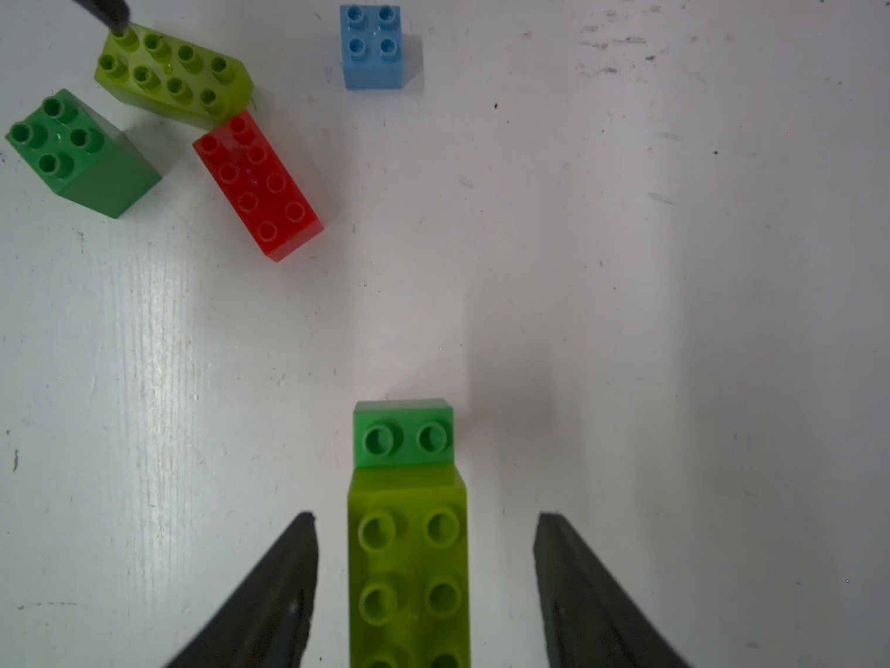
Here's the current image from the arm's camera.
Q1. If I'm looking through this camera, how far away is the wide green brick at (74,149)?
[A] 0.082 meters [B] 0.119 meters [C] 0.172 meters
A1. C

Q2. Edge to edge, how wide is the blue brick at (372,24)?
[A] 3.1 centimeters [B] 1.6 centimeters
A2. A

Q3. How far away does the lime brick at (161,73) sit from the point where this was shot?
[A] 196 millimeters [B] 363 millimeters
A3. A

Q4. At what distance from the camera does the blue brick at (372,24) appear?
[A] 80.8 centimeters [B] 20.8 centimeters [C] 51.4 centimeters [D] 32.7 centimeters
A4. B

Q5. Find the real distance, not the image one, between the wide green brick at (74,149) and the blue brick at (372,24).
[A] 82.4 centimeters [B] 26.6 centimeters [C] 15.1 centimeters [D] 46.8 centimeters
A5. C

